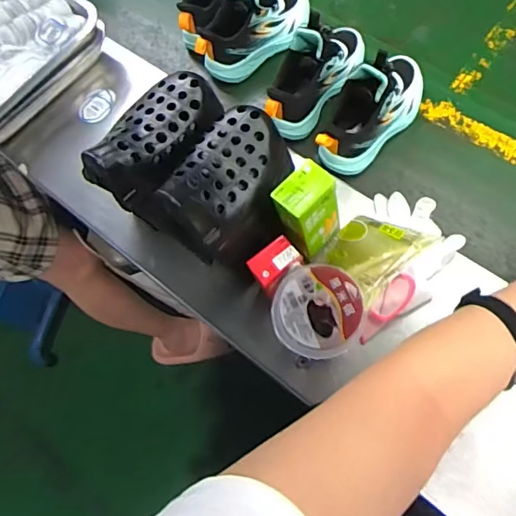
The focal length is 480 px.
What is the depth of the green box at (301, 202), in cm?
51.7
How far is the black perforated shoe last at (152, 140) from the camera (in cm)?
49.9
